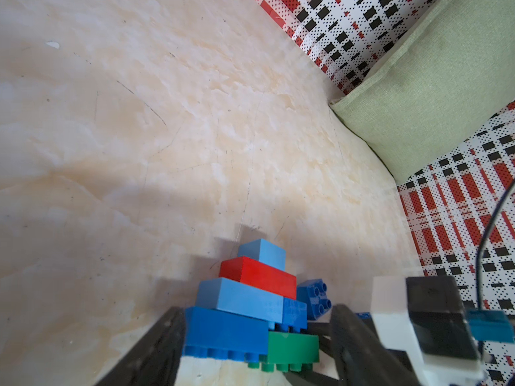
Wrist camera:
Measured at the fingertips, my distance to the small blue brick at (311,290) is 6.3 inches.
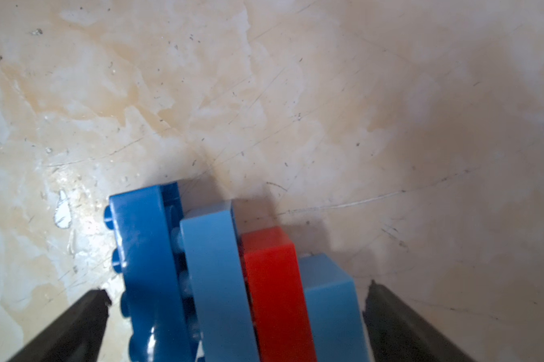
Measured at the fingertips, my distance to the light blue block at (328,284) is 1.4 inches.
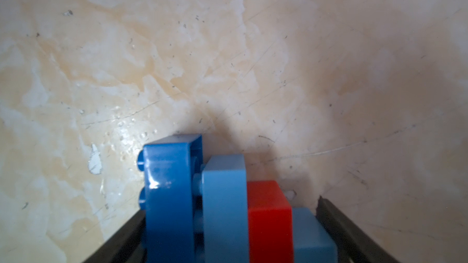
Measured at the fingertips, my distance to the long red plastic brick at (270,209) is 1.2 inches.
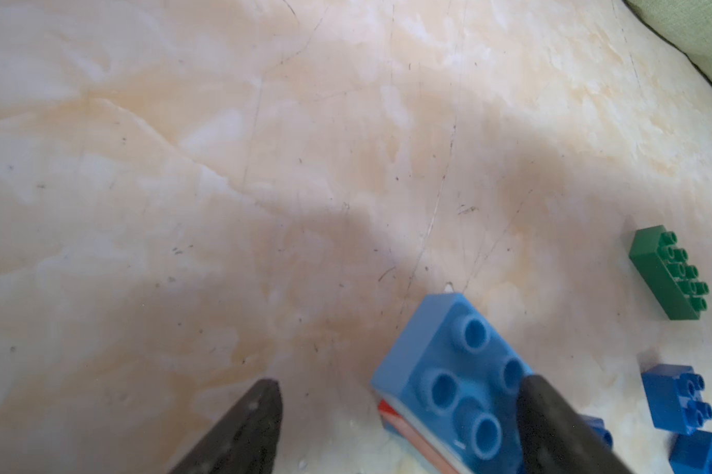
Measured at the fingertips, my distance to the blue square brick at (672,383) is 8.8 inches.
